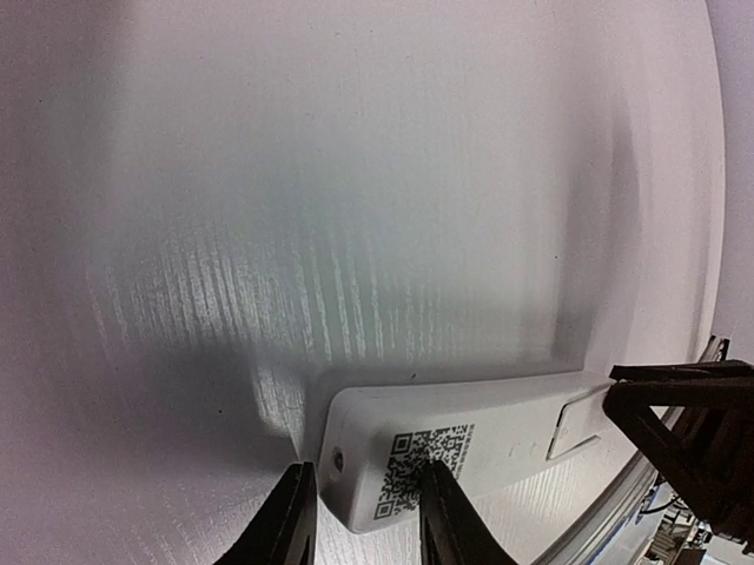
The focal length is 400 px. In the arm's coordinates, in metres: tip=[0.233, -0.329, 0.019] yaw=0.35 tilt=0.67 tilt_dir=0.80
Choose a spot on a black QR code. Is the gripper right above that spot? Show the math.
Black QR code: pixel (445, 444)
Going straight down, the gripper lands at: (364, 482)
Gap right in the image: about 0.022 m
Gap up in the image: about 0.007 m
Image right, in the arm's axes = (cos(yaw), sin(yaw)) = (cos(0.35), sin(0.35)) = (0.939, 0.343)
Image up, in the arm's axes = (-sin(yaw), cos(yaw)) = (-0.343, 0.939)
Move = gap right * image right + gap up * image up = 0.022 * (0.939, 0.343) + 0.007 * (-0.343, 0.939) = (0.018, 0.014) m
New position = tip + move = (0.233, -0.329) + (0.018, 0.014) = (0.251, -0.315) m
Distance to move = sqrt(0.018^2 + 0.014^2) = 0.023 m
Lined up (within 0.02 m)? 0.023 >= 0.02, so no
